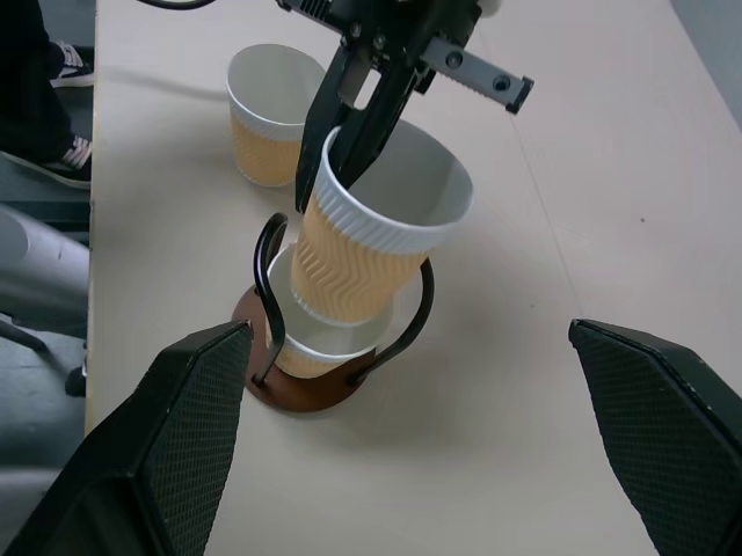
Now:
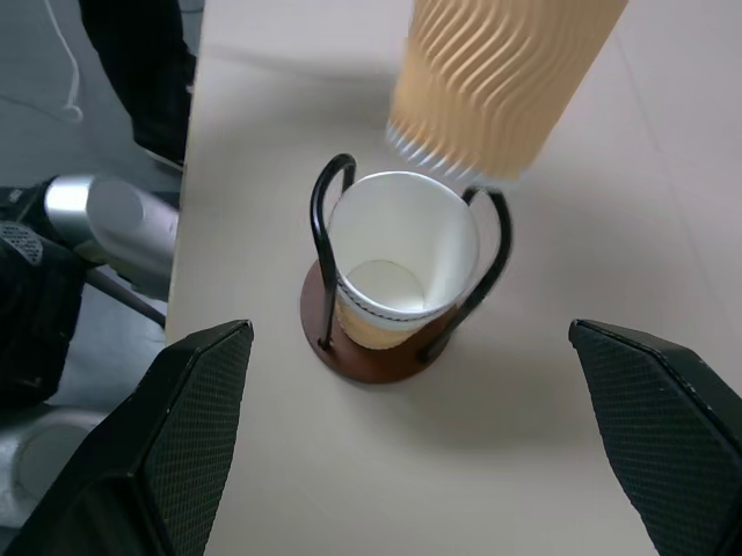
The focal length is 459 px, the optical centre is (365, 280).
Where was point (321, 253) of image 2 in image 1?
[268, 307]
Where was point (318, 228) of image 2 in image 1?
[262, 285]
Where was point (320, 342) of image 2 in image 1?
[255, 379]
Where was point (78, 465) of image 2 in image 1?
on the gripper
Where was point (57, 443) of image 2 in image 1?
out of view
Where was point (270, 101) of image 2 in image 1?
[178, 130]
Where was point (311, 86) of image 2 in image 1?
[220, 114]
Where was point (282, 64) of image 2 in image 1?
[187, 90]
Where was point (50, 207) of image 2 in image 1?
out of view
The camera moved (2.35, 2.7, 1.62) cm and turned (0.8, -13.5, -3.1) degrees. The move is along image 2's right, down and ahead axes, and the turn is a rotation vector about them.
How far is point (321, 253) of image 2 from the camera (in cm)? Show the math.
Match in image 1: (268, 307)
Lens distortion: small
Without the rotation = (268, 307) rotated by (-0.8, 13.5, 3.1) degrees = (376, 311)
Shift in y = 311 − 253 = 58 px
Pixels from centre = 311 − 280 = 31 px
Depth = (focal length × move down − pixels from centre × move ahead) / shift = (459 × 2.7 − 31 × 1.62) / 58 = (1239.3 − 50.22) / 58 = 1189.08 / 58 = 20.5 cm
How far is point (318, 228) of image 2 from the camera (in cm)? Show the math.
Match in image 1: (262, 285)
Lens distortion: small
Without the rotation = (262, 285) rotated by (-0.8, 13.5, 3.1) degrees = (371, 289)
Shift in y = 289 − 228 = 61 px
Pixels from centre = 289 − 280 = 9 px
Depth = (focal length × move down − pixels from centre × move ahead) / shift = (459 × 2.7 − 9 × 1.62) / 61 = (1239.3 − 14.58) / 61 = 1224.72 / 61 = 20.1 cm
